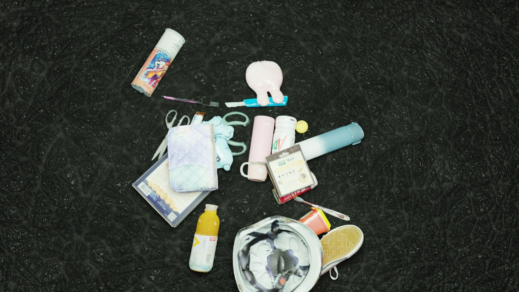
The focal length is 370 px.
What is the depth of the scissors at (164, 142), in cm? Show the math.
Edge pixels: (187, 116), (150, 160)
True size across the line of sight ≈ 17.9 cm
Size in the image = sqrt((187 - 150)^2 + (160 - 116)^2) = 57 px
Distance = focal length * true size / size in the image = 370 * 17.9 / 57 = 116.2 cm
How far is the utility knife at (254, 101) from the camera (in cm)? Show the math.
Edge pixels: (225, 105), (287, 100)
True size across the line of sight ≈ 20.1 cm
Size in the image = sqrt((287 - 225)^2 + (105 - 100)^2) = 62 px
Distance = focal length * true size / size in the image = 370 * 20.1 / 62 = 120.0 cm
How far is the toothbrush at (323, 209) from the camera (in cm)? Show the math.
Edge pixels: (294, 198), (350, 219)
True size across the line of sight ≈ 18.6 cm
Size in the image = sqrt((350 - 294)^2 + (219 - 198)^2) = 60 px
Distance = focal length * true size / size in the image = 370 * 18.6 / 60 = 114.7 cm
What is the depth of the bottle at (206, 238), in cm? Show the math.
Edge pixels: (212, 204), (199, 272)
True size across the line of sight ≈ 20.1 cm
Size in the image = sqrt((212 - 199)^2 + (272 - 204)^2) = 69 px
Distance = focal length * true size / size in the image = 370 * 20.1 / 69 = 107.8 cm
